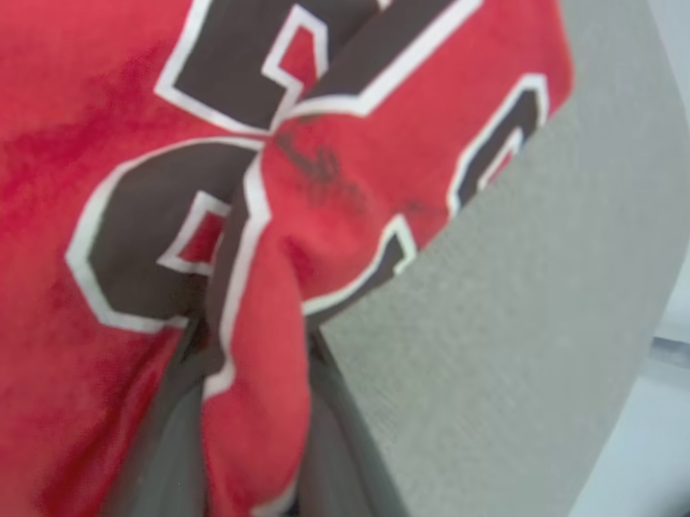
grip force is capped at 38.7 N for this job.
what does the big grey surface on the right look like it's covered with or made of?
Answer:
maybe a plain grey laminate or fabric
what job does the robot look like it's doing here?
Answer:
it seems to be picking up or handling a piece of printed fabric on a flat surface.
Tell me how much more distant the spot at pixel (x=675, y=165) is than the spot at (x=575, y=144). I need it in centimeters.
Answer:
about 10.9 centimetres
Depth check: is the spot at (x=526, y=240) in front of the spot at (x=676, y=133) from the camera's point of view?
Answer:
yes
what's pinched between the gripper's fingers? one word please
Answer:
fabric
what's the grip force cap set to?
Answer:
38.7 N
